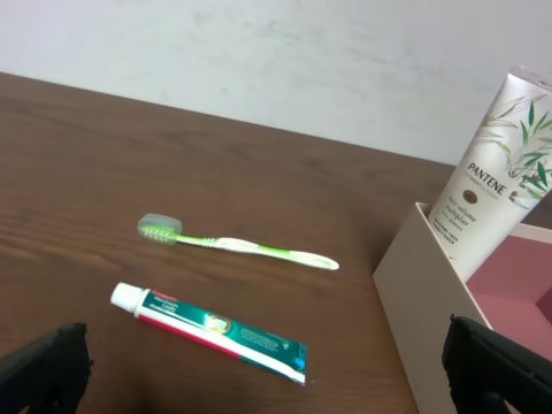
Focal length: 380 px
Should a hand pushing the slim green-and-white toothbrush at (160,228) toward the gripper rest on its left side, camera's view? yes
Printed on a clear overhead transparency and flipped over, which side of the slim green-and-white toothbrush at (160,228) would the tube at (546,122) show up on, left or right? left
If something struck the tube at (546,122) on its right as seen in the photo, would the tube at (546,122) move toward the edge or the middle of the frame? the middle
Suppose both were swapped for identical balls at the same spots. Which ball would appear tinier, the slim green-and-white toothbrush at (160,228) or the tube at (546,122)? the slim green-and-white toothbrush
